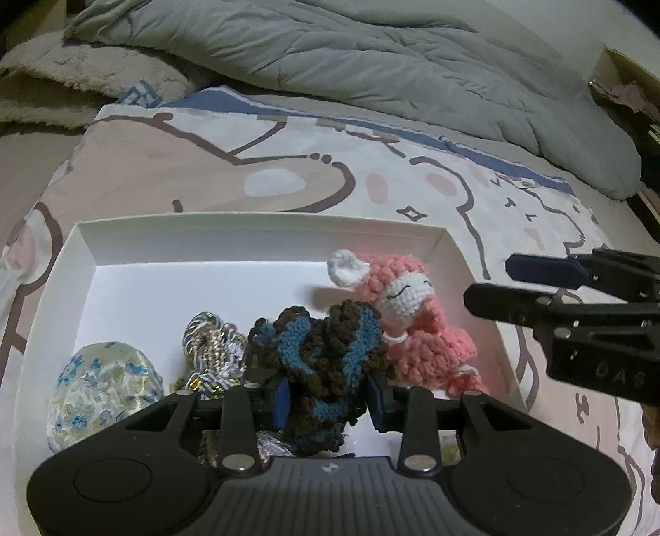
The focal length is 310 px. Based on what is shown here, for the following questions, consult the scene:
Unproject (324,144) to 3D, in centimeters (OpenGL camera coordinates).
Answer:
(-0.7, 19.4, -34.5)

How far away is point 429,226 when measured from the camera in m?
0.25

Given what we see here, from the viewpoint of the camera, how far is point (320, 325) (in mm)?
142

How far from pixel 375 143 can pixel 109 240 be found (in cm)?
33.3

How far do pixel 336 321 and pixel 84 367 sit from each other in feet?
0.50

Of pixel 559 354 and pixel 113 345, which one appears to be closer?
pixel 559 354

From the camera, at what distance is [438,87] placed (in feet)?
1.65

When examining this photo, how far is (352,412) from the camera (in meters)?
0.13

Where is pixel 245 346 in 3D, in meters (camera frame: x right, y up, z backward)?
(-0.047, -0.025, -0.164)

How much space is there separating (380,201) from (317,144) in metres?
0.11

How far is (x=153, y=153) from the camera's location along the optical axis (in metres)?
0.28

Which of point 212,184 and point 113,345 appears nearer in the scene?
point 113,345

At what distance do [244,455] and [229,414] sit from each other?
0.02m

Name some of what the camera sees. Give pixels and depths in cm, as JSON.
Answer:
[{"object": "floral pouch", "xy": [103, 384], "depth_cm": 13.3}]

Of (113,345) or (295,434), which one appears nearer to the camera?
(295,434)

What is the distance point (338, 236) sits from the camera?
241 millimetres

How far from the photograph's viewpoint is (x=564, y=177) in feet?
2.01

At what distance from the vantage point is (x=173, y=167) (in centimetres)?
28.3
